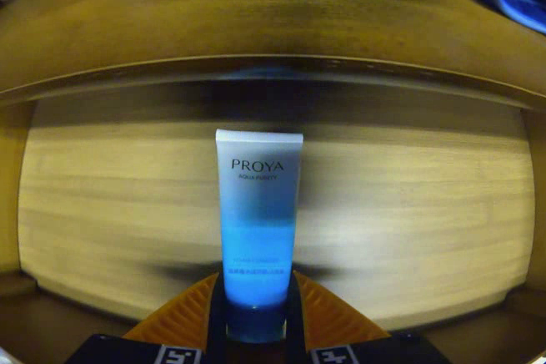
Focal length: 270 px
Query: Would a 3 inches slot accommodate the blue tube widthwise?
Result: Yep
Query: In the actual world, the open wooden drawer at column 70, row 210 is how far from the blue tube at column 257, row 227? (Unit: inches) Spell it out.
Result: Seven inches
